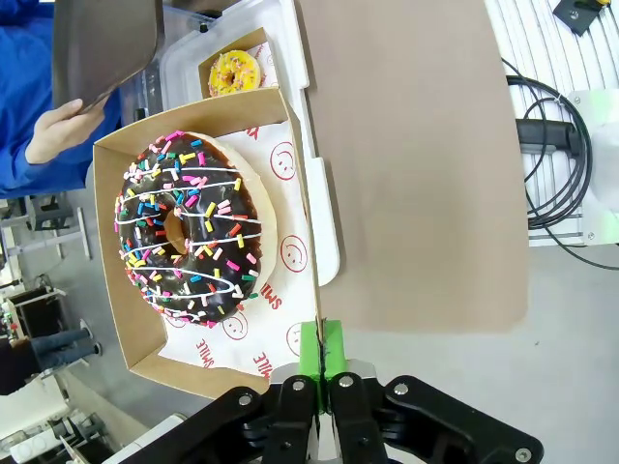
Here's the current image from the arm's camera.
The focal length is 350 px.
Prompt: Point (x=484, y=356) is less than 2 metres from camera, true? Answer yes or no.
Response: yes

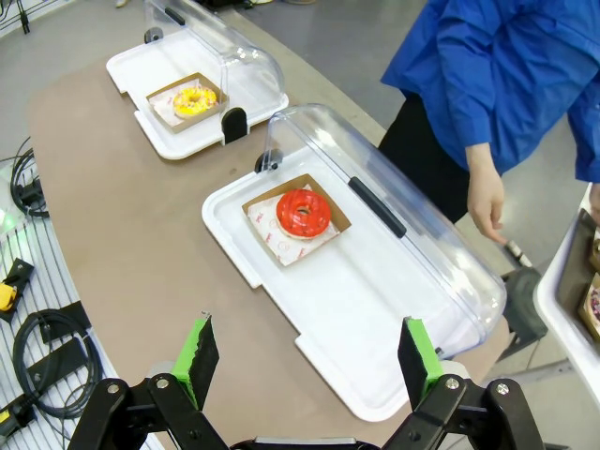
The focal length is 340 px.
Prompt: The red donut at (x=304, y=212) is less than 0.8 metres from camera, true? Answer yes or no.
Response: yes

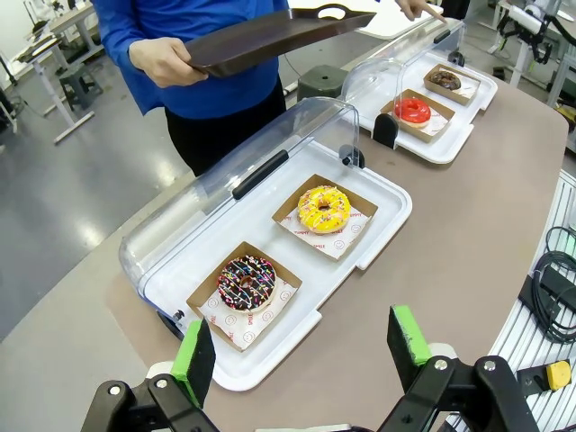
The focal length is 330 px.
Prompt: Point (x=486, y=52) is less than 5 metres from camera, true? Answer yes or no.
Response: yes

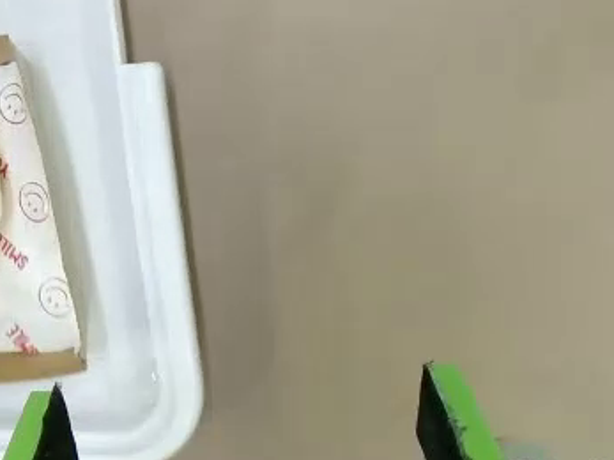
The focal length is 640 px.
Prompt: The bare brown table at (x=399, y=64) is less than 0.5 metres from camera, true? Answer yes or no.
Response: yes

